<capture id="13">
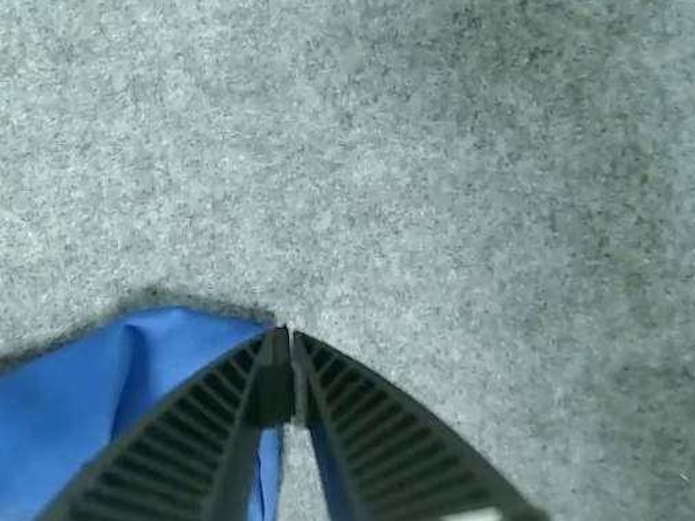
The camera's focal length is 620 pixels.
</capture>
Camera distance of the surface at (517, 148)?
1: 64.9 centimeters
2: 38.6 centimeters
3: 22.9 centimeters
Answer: 3
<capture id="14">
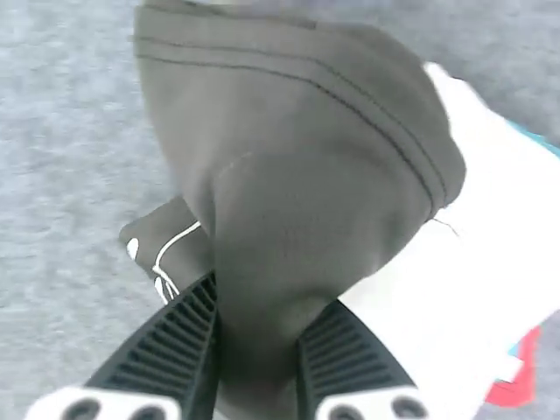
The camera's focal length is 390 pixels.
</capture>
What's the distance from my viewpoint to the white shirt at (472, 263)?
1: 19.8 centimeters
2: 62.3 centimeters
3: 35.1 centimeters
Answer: 1
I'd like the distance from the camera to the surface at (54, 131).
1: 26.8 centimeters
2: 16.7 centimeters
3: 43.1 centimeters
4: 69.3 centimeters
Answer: 1
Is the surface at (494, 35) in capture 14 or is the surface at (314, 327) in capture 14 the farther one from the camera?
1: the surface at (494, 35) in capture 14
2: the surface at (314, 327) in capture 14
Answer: 1
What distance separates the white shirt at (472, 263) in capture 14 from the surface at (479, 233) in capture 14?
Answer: 1.6 centimeters
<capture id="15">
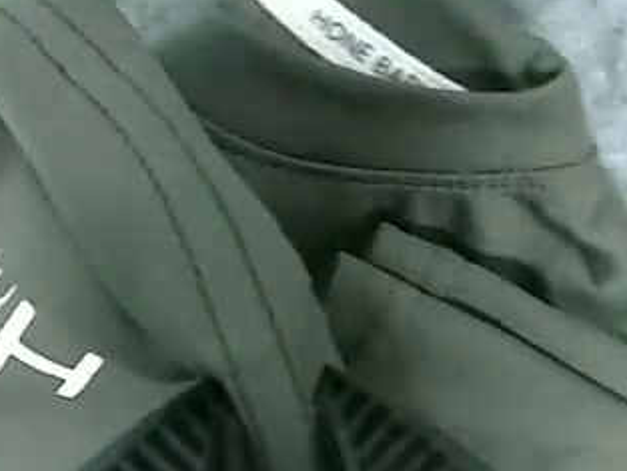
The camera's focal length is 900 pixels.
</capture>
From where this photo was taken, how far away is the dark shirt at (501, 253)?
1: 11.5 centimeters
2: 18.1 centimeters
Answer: 2
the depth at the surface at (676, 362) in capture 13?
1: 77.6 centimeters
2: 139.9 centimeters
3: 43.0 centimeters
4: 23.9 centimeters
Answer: 4
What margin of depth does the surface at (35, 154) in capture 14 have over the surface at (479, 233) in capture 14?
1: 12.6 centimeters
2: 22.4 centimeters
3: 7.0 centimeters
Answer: 3
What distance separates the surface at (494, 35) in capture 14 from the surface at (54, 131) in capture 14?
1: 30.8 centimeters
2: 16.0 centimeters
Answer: 1
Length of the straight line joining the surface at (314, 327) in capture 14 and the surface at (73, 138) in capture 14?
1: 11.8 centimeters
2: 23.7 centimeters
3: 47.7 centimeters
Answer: 2
